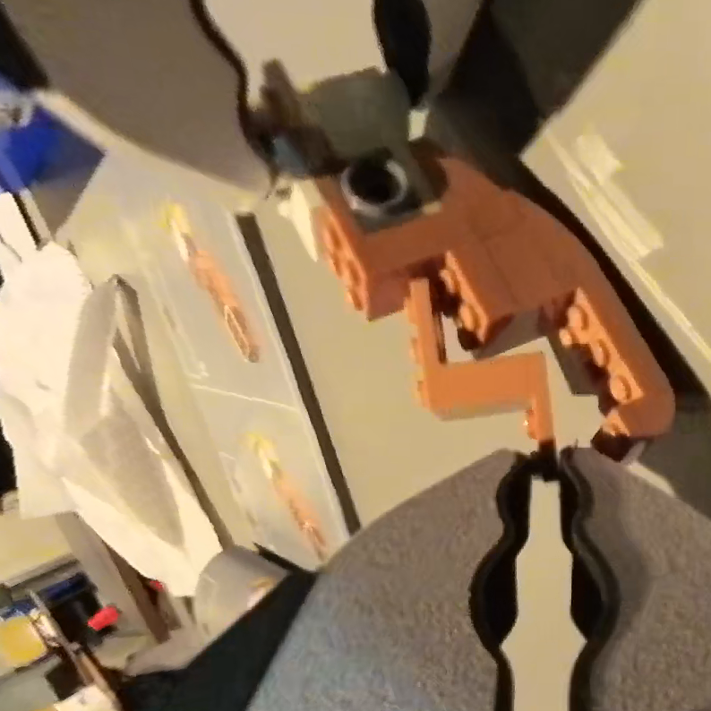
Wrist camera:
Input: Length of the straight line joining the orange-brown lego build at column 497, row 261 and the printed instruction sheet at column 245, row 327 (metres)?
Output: 0.177 metres.
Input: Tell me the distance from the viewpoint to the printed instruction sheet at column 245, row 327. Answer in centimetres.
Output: 30.3 centimetres.
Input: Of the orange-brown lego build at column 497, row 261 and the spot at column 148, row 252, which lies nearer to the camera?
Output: The orange-brown lego build at column 497, row 261.
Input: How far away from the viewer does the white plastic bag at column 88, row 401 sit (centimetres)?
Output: 46.0 centimetres.
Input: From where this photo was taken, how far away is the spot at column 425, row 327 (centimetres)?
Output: 14.2 centimetres.
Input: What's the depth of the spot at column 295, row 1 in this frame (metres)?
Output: 0.208 metres.
